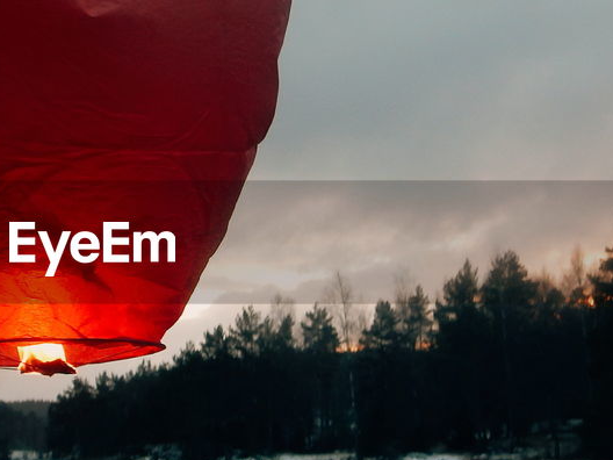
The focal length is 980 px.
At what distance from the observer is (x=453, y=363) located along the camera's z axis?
53.9 m

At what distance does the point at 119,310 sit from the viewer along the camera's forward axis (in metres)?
1.26

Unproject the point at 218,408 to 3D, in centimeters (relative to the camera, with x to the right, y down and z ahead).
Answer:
(-506, 1020, 5593)

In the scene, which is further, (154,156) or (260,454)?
(260,454)

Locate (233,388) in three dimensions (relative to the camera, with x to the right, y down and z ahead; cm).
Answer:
(-406, 877, 5418)

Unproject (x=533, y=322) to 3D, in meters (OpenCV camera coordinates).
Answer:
(12.19, 5.02, 55.14)

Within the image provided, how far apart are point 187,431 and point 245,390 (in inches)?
252

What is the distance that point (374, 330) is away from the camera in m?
60.4

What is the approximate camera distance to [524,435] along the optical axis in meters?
55.7

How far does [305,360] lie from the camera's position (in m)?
59.4

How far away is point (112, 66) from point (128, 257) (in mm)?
254

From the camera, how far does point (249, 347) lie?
53021 mm

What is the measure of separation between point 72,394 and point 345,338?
787 inches

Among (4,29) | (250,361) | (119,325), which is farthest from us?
(250,361)

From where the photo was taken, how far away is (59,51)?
1084 millimetres

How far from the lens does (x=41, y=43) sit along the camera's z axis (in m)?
1.08

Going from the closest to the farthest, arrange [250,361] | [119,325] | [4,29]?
[4,29]
[119,325]
[250,361]

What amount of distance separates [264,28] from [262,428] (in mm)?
57791

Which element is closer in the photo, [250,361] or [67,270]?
[67,270]

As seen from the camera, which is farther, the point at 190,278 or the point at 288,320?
the point at 288,320

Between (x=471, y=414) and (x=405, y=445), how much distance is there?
4248mm

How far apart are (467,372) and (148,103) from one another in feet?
177

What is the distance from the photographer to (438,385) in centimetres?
5526
